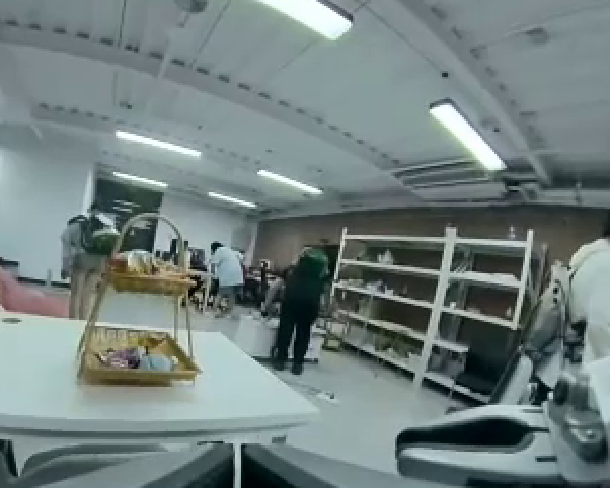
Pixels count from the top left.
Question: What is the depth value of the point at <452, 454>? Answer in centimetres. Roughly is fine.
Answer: 14 centimetres from the camera.

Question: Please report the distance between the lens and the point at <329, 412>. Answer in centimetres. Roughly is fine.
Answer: Maybe 230 centimetres.

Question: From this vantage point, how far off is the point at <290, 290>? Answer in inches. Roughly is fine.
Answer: 122 inches from the camera.

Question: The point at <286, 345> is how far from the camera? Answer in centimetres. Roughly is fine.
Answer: Maybe 315 centimetres.

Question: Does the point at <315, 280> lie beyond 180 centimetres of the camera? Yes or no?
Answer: Yes

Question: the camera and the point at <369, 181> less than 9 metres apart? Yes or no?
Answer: Yes

